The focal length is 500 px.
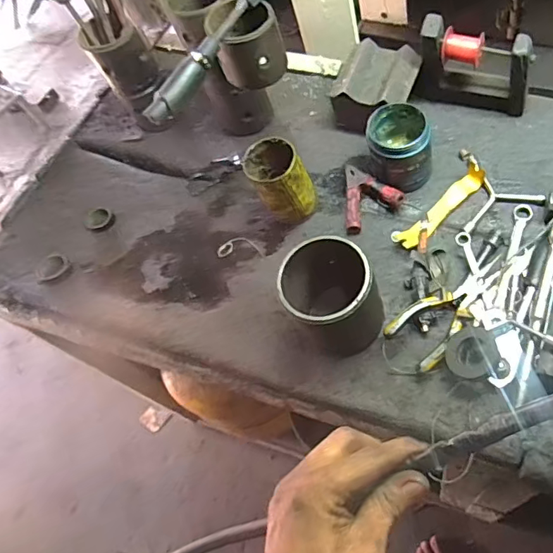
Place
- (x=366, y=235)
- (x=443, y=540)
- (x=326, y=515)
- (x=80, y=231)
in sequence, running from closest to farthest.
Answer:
1. (x=326, y=515)
2. (x=366, y=235)
3. (x=80, y=231)
4. (x=443, y=540)

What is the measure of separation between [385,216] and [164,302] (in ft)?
1.148

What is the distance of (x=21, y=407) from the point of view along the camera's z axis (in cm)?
175.8

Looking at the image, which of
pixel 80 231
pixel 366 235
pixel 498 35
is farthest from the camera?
pixel 498 35

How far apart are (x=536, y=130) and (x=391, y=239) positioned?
30.6cm

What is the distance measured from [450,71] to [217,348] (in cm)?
56.4

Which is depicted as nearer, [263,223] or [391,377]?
[391,377]

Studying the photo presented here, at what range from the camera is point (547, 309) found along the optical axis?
1.859 ft

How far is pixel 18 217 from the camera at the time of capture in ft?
3.125

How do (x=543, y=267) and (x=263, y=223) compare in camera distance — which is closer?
(x=543, y=267)

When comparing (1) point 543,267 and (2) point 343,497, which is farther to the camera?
(1) point 543,267

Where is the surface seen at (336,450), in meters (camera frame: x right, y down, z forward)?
(0.046, 0.119, 0.348)

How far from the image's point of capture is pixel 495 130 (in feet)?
2.444

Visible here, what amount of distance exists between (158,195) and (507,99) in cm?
59.6

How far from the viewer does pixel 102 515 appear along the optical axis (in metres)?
1.570

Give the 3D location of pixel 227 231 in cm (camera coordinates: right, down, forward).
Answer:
(-6.2, -7.1, 81.1)

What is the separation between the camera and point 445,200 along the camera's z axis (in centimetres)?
70.9

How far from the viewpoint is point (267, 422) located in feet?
4.247

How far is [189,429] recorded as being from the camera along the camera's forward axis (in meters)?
1.634

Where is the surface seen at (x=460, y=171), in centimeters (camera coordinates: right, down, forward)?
(29.5, -16.7, 73.8)

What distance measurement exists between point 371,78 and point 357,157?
0.434 ft

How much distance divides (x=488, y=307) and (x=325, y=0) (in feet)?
2.314

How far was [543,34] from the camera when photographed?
1.468m
